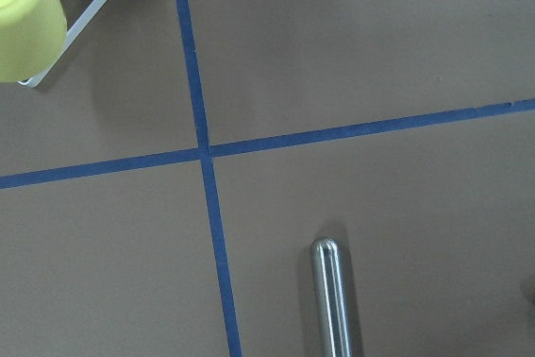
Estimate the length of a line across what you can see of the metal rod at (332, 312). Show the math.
True span ~ 2.2 cm
Edge pixels: (319, 314), (345, 311)
Span in the image = sqrt((345 - 319)**2 + (314 - 311)**2) = 26 px
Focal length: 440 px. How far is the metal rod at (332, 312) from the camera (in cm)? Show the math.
Distance from the camera = focal length * true span / span in the image = 440 * 2.2 / 26 = 37.2 cm
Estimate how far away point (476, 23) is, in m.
0.375
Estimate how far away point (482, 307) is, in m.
0.379
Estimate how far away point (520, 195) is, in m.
0.380
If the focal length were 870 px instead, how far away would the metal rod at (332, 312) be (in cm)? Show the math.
Distance from the camera = focal length * true span / span in the image = 870 * 2.2 / 26 = 73.6 cm
